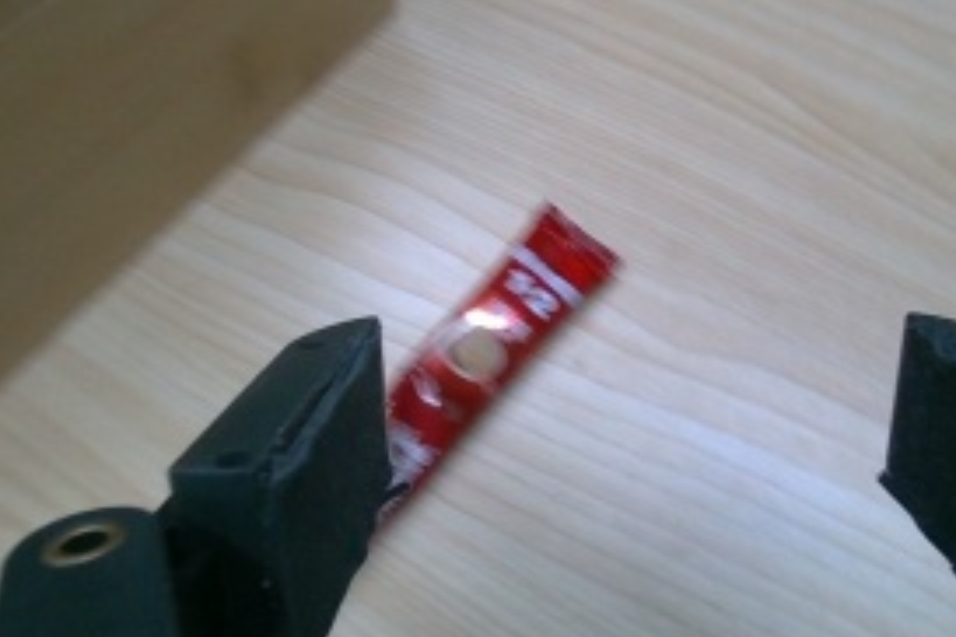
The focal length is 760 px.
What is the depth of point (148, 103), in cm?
19.1
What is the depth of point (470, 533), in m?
0.178
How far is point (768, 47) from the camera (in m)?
0.277
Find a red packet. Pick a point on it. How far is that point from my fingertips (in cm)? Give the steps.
Where the fingertips would meet: at (633, 352), depth: about 11.2 cm
Red packet: at (478, 351), depth: about 18.8 cm
Ahead = object depth - fingertip depth = 18.8 - 11.2 = 7.6 cm
Right of the fingertips: about -3.2 cm
Down from the fingertips: about 0.4 cm
Distance = sqrt(ahead^2 + right^2 + down^2) = sqrt(7.6^2 + (-3.2)^2 + 0.4^2) = 8.3 cm
